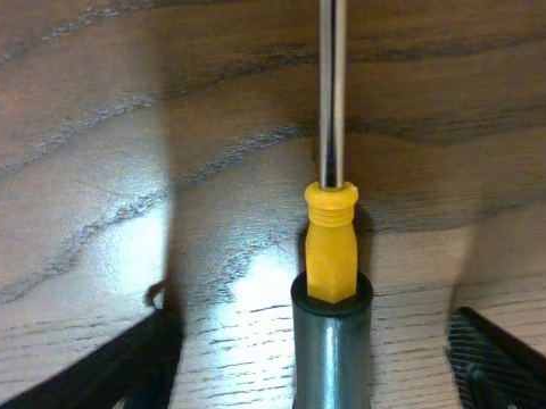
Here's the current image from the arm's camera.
tool-frame up/down offset to the screwdriver located at (329, 260): 31 mm up
sensor-to-screwdriver located at (329, 260) distance: 72 mm
